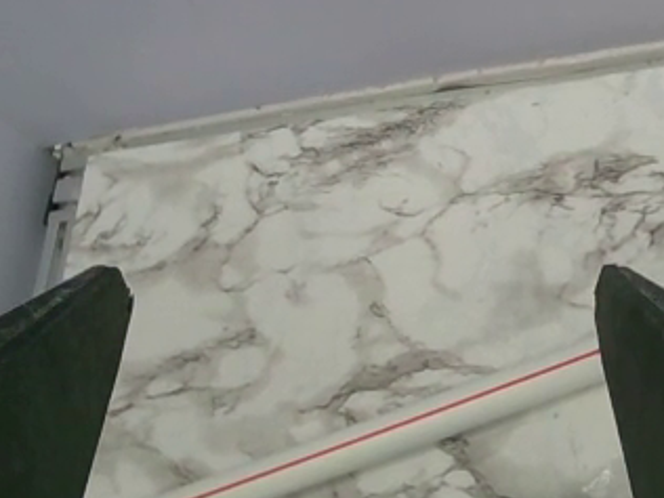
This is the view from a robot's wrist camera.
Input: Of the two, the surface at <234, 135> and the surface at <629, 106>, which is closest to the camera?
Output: surface at <629, 106>
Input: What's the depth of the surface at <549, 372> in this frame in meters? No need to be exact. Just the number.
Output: 0.47
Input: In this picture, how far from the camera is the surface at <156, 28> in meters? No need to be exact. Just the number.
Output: 0.57
